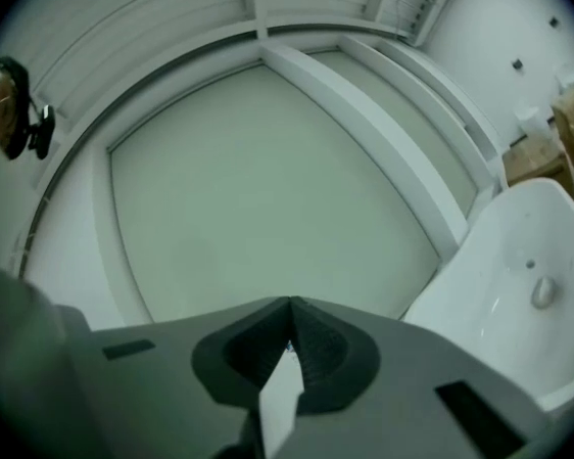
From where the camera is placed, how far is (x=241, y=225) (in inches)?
28.69

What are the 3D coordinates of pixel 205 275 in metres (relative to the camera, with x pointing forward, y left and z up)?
(0.670, 0.382, -0.220)

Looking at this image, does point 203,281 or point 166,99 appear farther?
point 166,99

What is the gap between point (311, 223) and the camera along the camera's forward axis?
2.481 ft

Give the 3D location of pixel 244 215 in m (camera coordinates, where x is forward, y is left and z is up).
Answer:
(0.740, 0.208, 0.069)

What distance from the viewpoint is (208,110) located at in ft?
2.821

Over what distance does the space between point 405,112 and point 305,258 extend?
1592mm

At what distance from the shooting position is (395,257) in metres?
0.751

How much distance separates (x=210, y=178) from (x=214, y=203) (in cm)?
15.7

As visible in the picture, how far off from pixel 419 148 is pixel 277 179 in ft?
2.999

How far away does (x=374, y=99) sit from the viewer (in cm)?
98.1

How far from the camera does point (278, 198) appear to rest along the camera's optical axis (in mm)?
768

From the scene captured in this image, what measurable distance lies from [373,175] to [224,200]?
875 mm

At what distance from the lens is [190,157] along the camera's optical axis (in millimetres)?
781

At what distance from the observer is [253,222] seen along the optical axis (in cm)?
73.6

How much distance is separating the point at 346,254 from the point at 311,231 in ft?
0.697

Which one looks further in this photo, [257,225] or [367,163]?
[367,163]

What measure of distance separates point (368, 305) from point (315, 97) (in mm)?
1379

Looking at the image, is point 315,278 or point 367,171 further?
point 367,171

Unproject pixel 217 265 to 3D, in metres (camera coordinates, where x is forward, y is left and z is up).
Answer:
(0.683, 0.327, -0.170)

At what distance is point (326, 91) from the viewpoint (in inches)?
31.55
